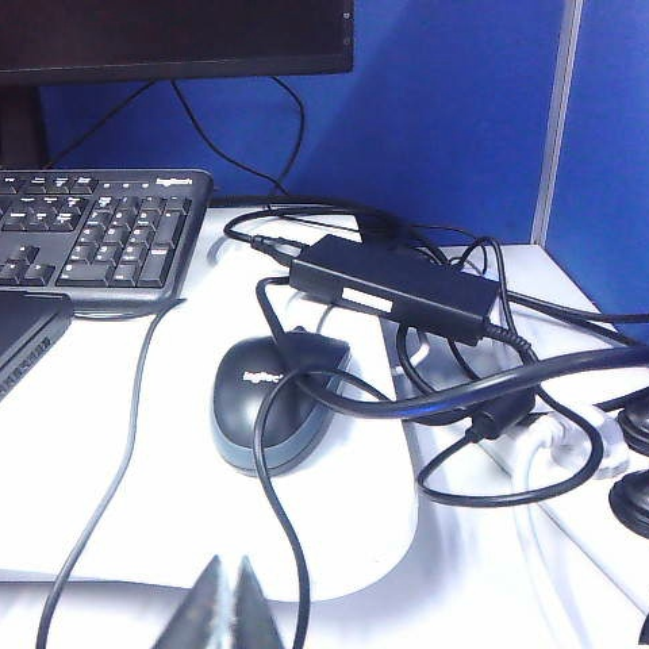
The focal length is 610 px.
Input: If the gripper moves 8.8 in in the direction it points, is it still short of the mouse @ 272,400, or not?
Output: No.
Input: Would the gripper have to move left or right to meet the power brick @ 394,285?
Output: Right.
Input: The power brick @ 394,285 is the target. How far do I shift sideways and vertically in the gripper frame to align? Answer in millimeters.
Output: 71 mm right; 102 mm down.
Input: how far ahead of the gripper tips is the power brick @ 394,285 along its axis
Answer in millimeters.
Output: Approx. 283 mm.
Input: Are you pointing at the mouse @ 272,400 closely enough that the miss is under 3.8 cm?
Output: No.
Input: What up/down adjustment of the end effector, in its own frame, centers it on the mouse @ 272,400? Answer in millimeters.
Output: 79 mm down.
